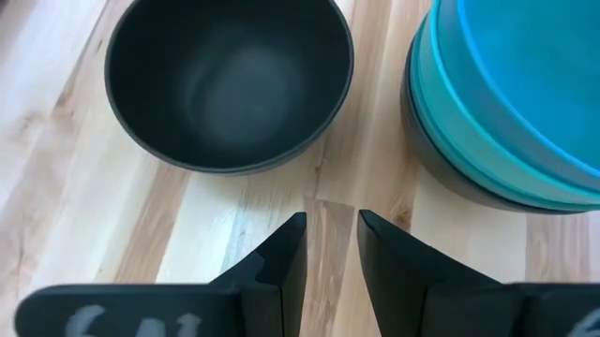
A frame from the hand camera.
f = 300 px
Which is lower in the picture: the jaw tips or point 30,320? Point 30,320
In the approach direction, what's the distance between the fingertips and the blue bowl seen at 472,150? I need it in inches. 1.4
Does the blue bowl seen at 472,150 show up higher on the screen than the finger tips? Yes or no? Yes
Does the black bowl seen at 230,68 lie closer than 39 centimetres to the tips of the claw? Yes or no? Yes
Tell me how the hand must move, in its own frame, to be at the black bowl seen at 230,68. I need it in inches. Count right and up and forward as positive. (-2.8, 2.0, 6.5)
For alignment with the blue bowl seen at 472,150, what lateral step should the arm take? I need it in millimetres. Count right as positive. 67
